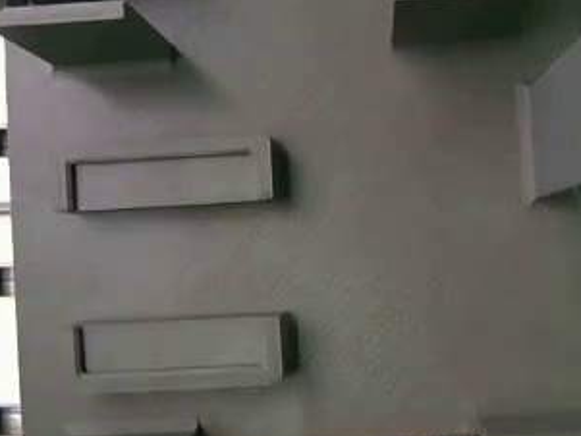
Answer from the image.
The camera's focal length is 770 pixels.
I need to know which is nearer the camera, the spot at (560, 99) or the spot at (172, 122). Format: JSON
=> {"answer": "spot at (560, 99)"}
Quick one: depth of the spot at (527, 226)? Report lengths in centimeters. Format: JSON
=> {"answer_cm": 20.2}
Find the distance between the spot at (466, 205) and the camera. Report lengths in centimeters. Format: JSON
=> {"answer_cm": 20.4}
